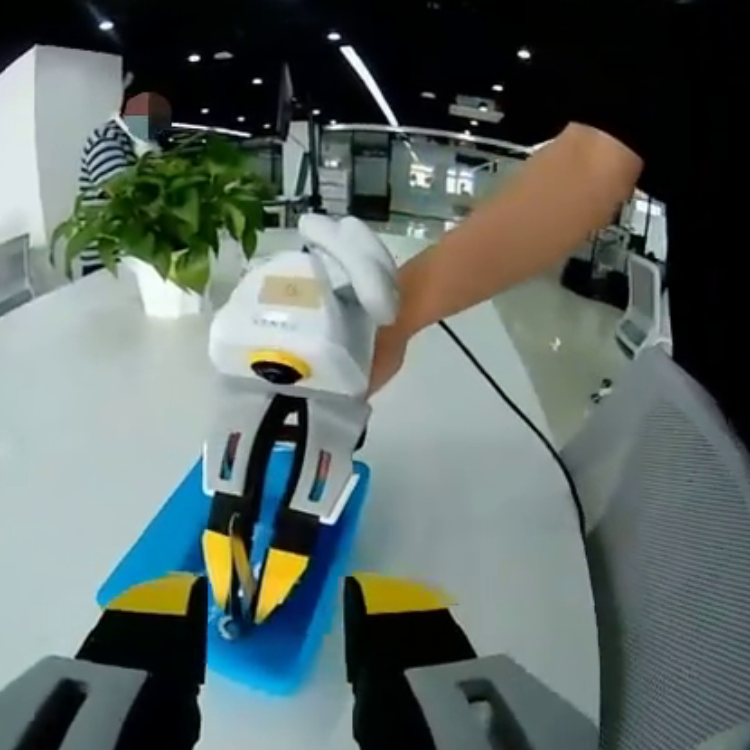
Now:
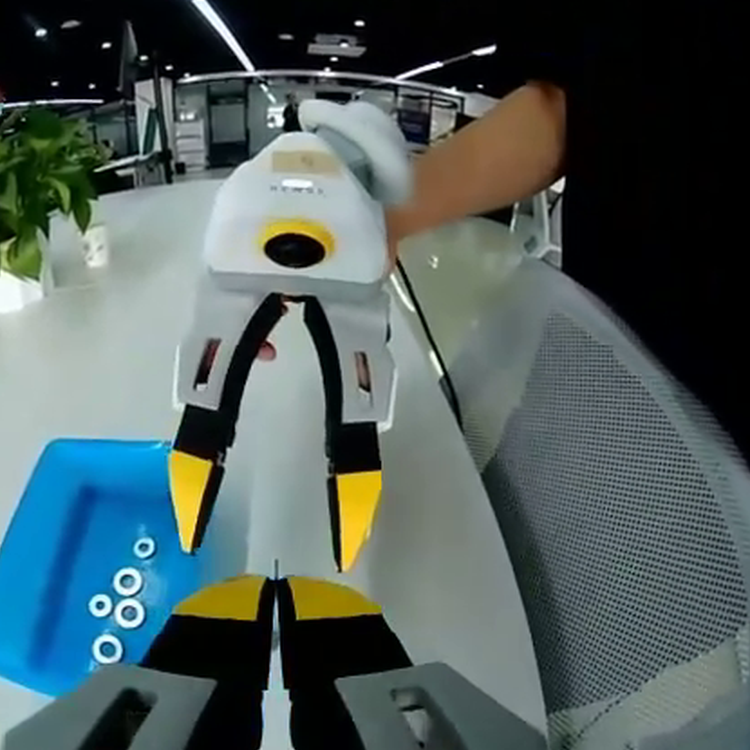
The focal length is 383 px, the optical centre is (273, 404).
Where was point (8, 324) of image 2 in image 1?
[162, 328]
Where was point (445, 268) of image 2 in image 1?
[569, 352]
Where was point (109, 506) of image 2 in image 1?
hidden
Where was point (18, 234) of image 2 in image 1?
[190, 247]
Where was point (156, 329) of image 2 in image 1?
hidden
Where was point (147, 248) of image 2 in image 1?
hidden
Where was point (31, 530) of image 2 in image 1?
[188, 508]
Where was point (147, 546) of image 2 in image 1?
hidden
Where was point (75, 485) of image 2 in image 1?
hidden
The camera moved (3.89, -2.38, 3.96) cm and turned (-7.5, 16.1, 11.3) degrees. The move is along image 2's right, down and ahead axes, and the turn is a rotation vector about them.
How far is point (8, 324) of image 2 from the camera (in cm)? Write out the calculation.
Match in image 1: (162, 328)
Lens distortion: too large to triangulate
Depth ≈ 50.5 cm
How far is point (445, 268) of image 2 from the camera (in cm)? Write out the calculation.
Match in image 1: (569, 352)
Lens distortion: too large to triangulate
Depth ≈ 264.3 cm
